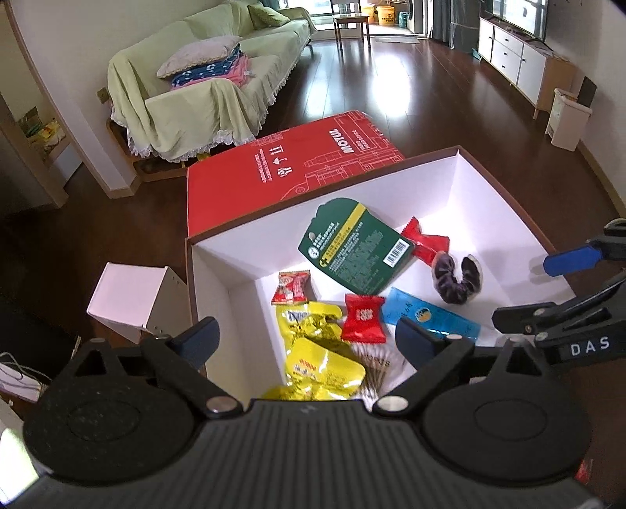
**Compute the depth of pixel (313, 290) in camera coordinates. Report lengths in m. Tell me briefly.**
The depth is 0.37 metres.

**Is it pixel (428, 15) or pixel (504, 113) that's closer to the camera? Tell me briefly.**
Pixel (504, 113) is nearer the lens.

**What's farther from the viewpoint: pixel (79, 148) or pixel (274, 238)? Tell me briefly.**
Pixel (79, 148) is deeper.

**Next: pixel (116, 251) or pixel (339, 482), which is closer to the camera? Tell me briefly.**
It looks like pixel (339, 482) is nearer.

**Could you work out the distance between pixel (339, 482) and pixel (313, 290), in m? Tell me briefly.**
Close to 0.33 metres.

